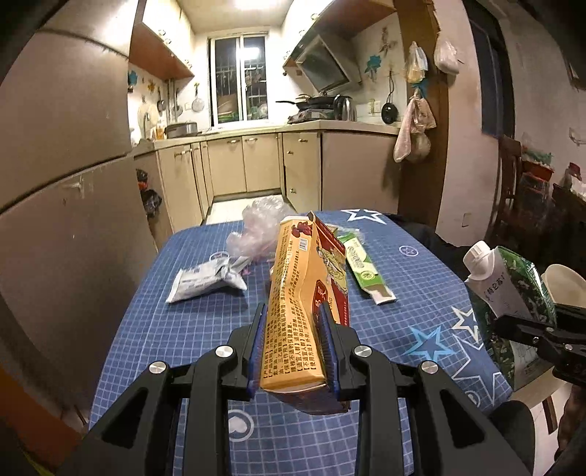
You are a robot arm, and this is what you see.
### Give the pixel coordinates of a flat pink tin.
I can't find the flat pink tin in this picture.

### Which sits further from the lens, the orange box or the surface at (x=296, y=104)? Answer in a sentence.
That's the surface at (x=296, y=104).

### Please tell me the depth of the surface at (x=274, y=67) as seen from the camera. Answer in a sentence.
The camera is 220.4 centimetres from the surface at (x=274, y=67).

